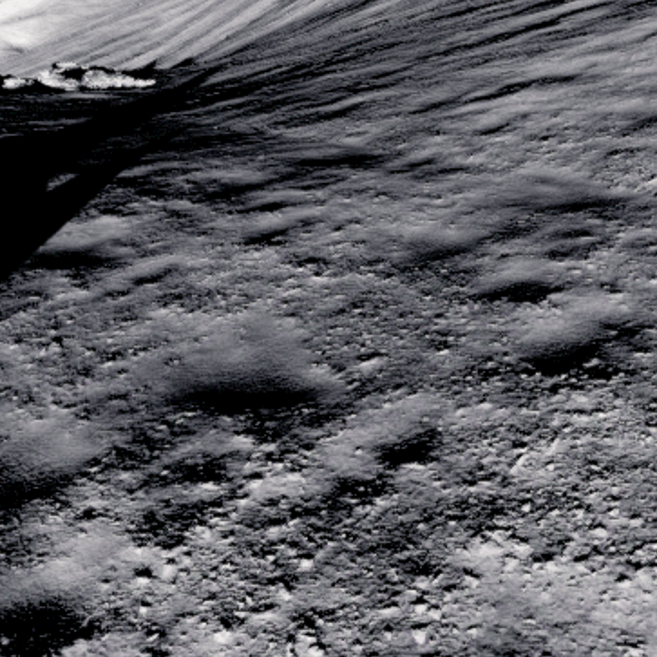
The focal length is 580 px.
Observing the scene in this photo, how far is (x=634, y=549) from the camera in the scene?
2.73 m

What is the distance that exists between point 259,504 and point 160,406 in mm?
1458

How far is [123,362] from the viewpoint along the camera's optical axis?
5283 mm

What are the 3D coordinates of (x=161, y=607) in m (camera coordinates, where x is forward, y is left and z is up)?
(3.13, 0.90, -1.52)

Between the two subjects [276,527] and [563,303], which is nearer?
[276,527]

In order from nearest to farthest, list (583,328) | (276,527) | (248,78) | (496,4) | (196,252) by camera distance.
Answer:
(276,527)
(583,328)
(196,252)
(496,4)
(248,78)

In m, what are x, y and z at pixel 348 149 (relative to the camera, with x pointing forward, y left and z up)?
(9.85, -0.37, 2.92)

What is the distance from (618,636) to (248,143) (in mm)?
10505

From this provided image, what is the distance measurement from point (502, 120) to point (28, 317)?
7.11m

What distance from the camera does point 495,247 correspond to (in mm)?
5760

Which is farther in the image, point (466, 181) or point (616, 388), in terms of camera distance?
point (466, 181)

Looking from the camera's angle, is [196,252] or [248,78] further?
[248,78]

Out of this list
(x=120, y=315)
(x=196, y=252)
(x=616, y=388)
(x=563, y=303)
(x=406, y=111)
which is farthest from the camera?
(x=406, y=111)

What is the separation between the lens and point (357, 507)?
3.35 metres

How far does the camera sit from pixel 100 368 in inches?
208

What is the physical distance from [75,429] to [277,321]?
188 cm

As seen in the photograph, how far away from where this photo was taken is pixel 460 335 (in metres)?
4.55

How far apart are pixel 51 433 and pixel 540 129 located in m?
7.35

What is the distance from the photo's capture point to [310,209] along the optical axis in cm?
764

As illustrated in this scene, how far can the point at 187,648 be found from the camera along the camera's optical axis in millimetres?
2899

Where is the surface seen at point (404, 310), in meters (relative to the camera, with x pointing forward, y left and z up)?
(5.07, -0.68, 0.15)

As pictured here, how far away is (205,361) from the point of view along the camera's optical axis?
5049mm

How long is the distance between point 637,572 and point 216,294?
4.60 metres
